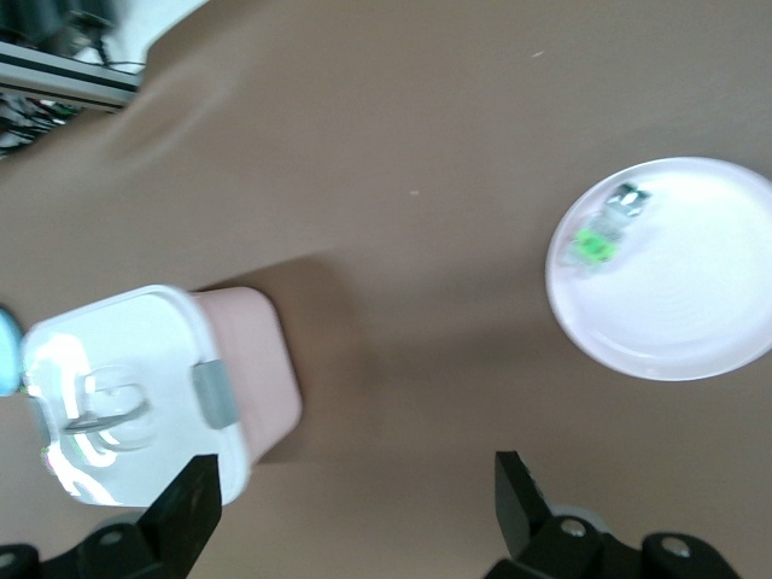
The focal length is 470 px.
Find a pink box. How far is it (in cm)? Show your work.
Position in the image: (247, 362)
Edge pixels: (229, 289), (281, 440)
Span in pixels = √((281 - 229)² + (440 - 289)²) = 160 px
Real span ≈ 18.7 cm
Distance from the camera = focal length × real span / span in pixels = 470 × 18.7 / 160 = 54.9 cm
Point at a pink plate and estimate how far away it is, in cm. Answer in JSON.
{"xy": [676, 303], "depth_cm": 39.3}
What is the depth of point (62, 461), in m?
0.580
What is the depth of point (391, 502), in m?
0.565
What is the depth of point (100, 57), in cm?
61.9
